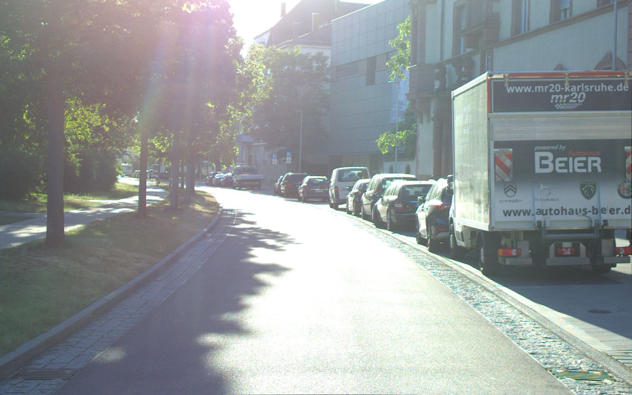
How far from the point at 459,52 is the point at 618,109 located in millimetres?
35375

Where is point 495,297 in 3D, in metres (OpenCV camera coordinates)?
(2.43, 1.38, 15.09)

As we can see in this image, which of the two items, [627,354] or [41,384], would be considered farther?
[627,354]

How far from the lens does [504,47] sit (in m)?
45.2

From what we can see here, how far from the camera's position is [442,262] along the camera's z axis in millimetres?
20755

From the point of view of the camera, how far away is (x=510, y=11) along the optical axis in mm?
44518

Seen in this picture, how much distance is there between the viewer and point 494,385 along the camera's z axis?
8.60 meters

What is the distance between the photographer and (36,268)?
15526mm

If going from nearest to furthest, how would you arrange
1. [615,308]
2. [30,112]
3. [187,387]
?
[187,387], [615,308], [30,112]

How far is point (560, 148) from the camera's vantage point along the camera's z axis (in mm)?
16273

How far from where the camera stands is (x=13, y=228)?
24900mm

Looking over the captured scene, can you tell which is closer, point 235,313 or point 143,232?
point 235,313

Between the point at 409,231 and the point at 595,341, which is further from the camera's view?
the point at 409,231

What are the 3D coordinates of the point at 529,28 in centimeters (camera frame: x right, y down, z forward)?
(821, -625, 4297)

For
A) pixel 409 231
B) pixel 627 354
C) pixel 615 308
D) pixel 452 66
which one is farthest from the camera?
pixel 452 66

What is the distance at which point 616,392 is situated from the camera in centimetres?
840

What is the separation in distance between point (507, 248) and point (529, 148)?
199cm

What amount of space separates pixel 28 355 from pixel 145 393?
5.75 ft

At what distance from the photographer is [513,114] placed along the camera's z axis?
1631cm

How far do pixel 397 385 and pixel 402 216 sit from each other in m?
23.9

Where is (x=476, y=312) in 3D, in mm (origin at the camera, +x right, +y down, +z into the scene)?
(1902, 1378, 13161)

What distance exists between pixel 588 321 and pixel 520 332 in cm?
120

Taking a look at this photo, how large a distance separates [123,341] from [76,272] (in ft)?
16.1
